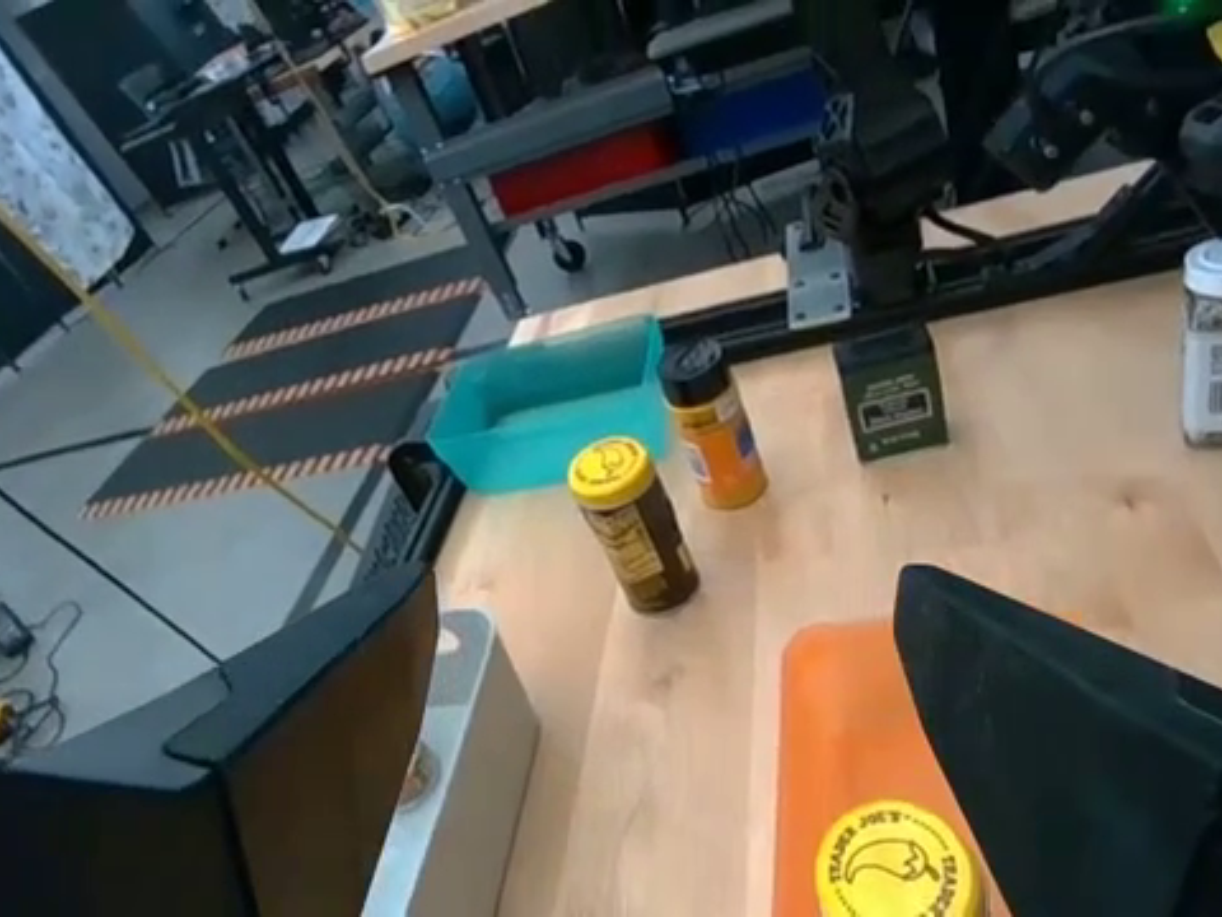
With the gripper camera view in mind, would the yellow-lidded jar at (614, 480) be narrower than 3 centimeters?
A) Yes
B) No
B)
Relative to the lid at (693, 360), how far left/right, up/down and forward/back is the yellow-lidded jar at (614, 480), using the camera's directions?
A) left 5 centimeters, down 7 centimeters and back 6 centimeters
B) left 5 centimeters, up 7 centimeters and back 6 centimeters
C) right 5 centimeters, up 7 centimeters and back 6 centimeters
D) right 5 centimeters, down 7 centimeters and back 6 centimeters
A)
